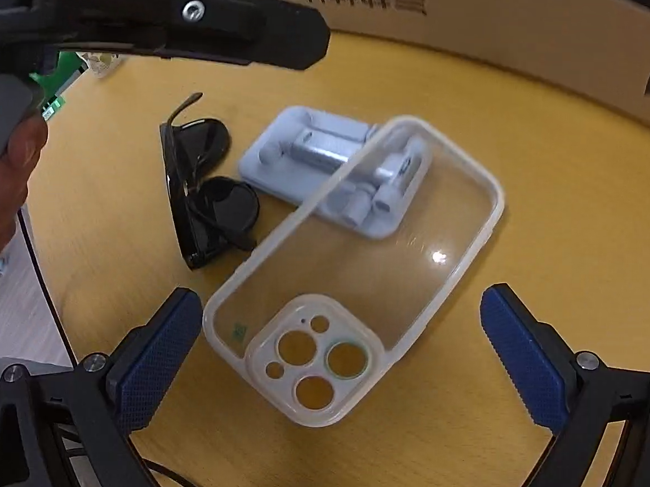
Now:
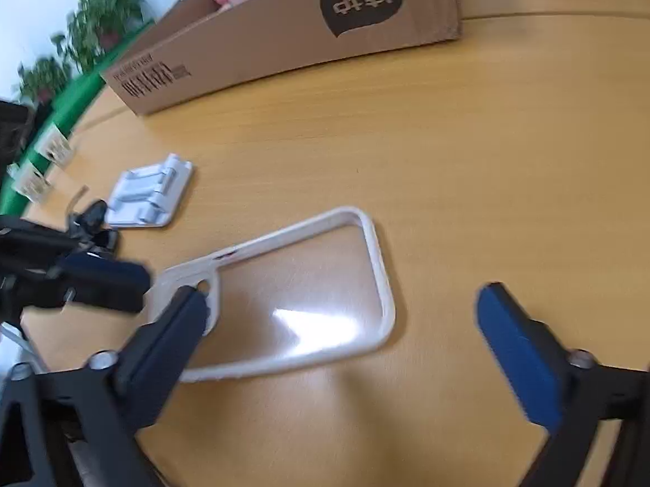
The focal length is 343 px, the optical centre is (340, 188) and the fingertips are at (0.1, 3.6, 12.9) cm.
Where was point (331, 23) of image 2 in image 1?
out of view
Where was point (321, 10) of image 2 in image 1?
out of view
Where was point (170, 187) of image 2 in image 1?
[409, 183]
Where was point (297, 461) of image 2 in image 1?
out of view
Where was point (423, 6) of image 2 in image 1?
out of view
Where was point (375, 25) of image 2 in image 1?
out of view
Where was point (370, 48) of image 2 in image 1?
out of view
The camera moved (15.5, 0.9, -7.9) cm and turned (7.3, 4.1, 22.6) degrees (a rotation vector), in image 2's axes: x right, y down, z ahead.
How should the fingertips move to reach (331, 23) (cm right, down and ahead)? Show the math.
Same point in image 1: out of view, so can't triangulate
Estimated depth ≈ 24.2 cm
Right of the camera ≈ -0.7 cm
Down from the camera ≈ -12.7 cm
From the fingertips = (right, down, depth) − fingertips = (-0.7, -12.7, 24.2) − (0.1, 3.6, 12.9) = (-0.8, -16.3, 11.3) cm
Between the fingers? no
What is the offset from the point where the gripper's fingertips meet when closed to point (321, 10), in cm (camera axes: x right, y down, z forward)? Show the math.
Same point in image 1: out of view, so can't triangulate
Estimated depth ≈ 23.3 cm
Right of the camera ≈ -1.4 cm
Down from the camera ≈ -13.4 cm
From the fingertips = (right, down, depth) − fingertips = (-1.4, -13.4, 23.3) − (0.1, 3.6, 12.9) = (-1.5, -17.0, 10.4) cm
Between the fingers? no
